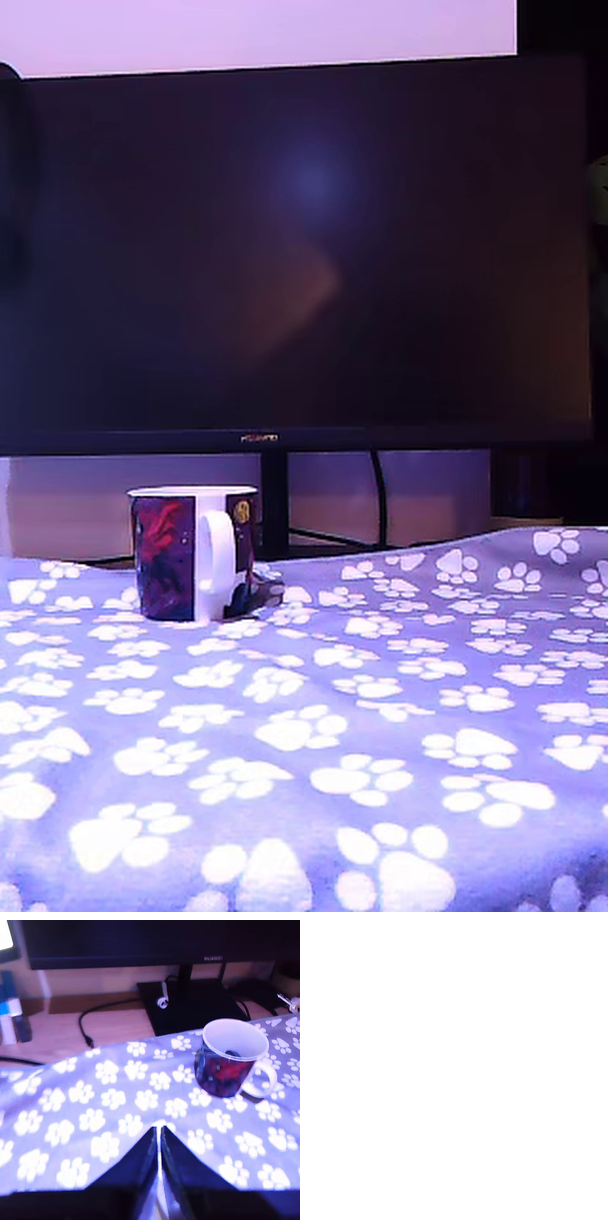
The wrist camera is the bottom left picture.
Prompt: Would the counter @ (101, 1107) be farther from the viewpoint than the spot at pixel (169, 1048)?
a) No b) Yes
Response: a

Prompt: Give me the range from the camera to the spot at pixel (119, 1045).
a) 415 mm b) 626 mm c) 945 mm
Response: a

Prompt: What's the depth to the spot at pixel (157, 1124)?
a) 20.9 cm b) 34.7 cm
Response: b

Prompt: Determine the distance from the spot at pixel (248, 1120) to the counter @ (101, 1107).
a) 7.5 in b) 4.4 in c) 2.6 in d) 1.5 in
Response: a

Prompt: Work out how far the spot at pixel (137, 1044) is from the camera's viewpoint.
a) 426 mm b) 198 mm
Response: a

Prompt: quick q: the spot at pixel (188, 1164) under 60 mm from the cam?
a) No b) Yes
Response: a

